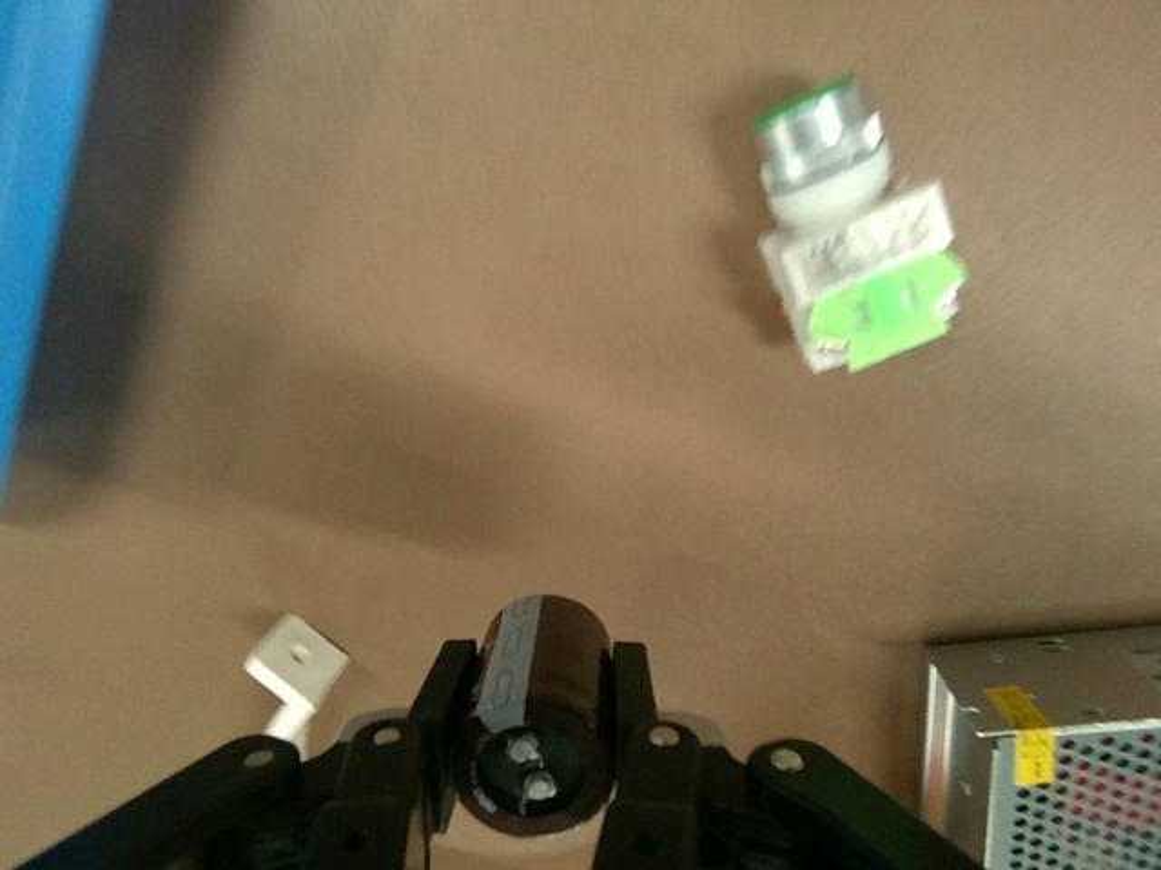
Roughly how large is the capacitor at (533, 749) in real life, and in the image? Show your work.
Physical span ~ 4.8 cm
Opposite edges: (533, 597), (533, 836)
Span in pixels = 836 - 597 = 239 px
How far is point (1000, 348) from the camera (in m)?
0.20
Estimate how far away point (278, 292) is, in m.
0.20
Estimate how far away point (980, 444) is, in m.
0.21
